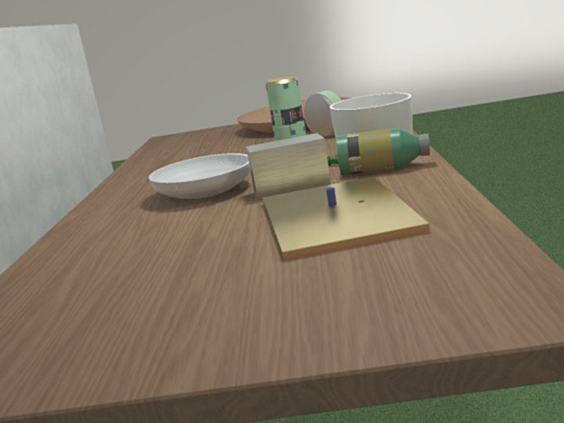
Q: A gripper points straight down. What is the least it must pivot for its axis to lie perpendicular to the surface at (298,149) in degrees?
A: 90
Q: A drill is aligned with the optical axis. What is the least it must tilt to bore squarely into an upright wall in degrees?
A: 17
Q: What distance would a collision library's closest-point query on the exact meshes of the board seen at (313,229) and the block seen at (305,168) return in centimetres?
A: 2.4
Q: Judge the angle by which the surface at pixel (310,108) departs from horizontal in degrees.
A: 90
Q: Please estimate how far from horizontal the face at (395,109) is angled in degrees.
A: 89
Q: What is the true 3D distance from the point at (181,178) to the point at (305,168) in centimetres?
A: 23.1
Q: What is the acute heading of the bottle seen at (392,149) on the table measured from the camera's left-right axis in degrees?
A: 8
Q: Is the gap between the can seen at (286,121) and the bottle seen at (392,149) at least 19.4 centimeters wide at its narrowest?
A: no
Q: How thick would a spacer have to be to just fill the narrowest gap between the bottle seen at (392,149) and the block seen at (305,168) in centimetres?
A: 1.9
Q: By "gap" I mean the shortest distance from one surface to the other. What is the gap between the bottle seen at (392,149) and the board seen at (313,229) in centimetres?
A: 3.8
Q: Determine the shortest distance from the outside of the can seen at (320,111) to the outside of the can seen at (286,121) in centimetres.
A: 10.5
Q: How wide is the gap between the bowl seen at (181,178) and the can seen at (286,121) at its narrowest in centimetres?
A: 8.5
